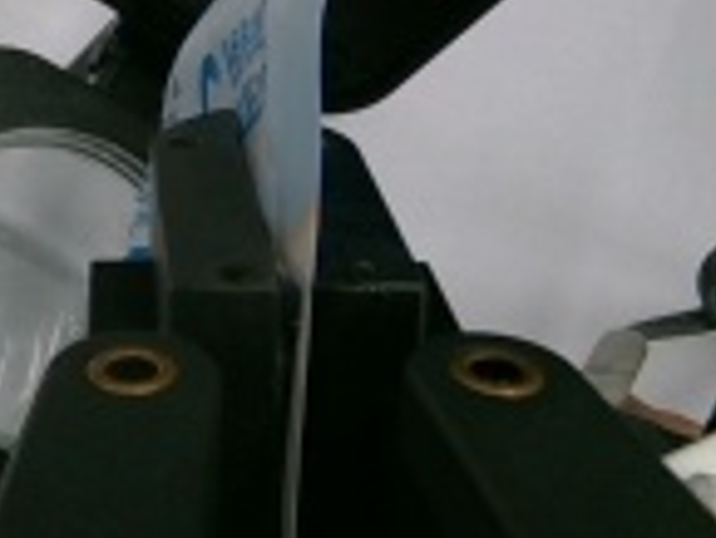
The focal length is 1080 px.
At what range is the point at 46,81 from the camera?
0.188 metres

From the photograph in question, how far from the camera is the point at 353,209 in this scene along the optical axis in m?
0.099

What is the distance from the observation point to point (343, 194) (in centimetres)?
10.1

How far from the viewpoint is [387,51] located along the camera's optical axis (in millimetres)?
186

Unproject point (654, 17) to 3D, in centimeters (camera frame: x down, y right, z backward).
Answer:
(-9.3, 10.6, -41.7)

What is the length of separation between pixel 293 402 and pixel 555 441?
0.023 meters

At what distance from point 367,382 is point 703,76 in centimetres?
36.8

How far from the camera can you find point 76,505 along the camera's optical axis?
0.202 feet

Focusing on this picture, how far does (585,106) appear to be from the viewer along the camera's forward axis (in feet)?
1.270

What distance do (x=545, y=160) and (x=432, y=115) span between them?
46 mm

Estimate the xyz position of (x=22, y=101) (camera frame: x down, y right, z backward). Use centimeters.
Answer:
(-3.0, -6.0, -18.5)

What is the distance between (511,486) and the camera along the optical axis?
68mm

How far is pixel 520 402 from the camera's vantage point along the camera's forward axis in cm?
7.6

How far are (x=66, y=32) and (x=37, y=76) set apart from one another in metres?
0.102

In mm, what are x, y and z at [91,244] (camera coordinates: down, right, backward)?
(-6, -70, -274)

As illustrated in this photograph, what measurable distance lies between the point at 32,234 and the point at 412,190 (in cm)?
12.3

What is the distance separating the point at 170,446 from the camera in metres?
0.068
